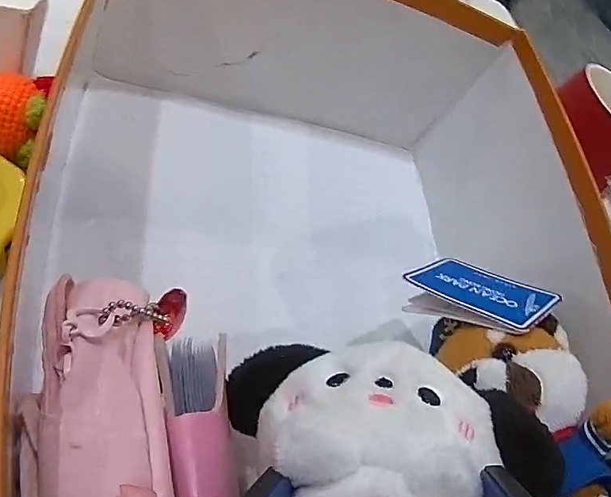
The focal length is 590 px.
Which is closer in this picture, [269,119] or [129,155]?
[129,155]

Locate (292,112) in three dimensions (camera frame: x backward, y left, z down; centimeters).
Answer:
(-30.9, 0.8, -7.2)

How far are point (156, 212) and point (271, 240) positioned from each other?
0.056 m

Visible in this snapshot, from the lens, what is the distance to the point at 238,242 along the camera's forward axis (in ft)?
0.884

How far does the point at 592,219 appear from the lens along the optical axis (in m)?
0.221

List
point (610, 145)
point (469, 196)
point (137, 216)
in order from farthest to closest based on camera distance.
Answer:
1. point (610, 145)
2. point (469, 196)
3. point (137, 216)

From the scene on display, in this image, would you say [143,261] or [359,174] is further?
[359,174]

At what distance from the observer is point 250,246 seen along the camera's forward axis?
27.1 cm

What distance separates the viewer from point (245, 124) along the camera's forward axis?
306 millimetres

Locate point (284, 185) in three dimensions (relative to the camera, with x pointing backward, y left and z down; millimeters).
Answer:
(-297, 11, -31)

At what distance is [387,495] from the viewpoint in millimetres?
119

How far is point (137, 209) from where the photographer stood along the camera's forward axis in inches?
10.01

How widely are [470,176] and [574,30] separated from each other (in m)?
1.848

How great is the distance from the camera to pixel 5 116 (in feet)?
0.716

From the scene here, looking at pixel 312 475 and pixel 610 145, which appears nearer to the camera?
pixel 312 475

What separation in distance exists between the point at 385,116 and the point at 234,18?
105mm

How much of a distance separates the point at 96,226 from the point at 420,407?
166 millimetres

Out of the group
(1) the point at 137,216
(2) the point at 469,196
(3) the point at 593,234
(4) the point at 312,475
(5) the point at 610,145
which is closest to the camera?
(4) the point at 312,475

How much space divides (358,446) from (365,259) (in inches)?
6.98

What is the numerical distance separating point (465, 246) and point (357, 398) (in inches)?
7.19

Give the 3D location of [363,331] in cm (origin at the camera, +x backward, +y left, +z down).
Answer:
(-27.3, -2.7, 3.8)

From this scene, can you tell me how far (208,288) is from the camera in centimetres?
25.0

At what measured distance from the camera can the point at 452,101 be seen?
0.306 metres
